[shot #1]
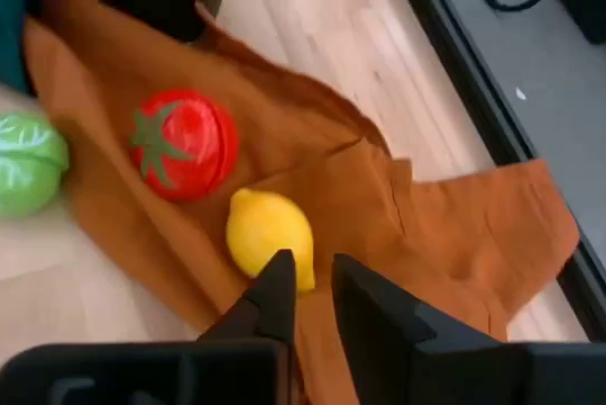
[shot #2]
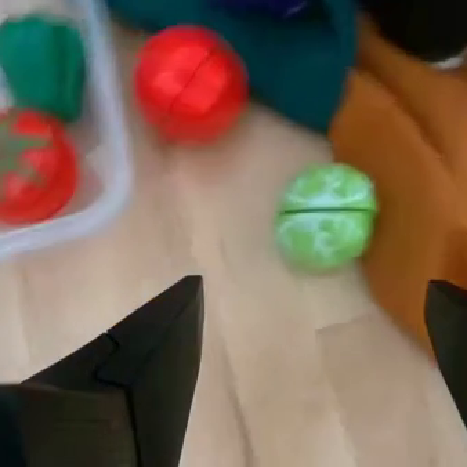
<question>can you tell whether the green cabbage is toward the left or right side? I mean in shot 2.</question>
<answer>right</answer>
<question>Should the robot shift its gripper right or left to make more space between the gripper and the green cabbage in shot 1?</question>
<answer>right</answer>
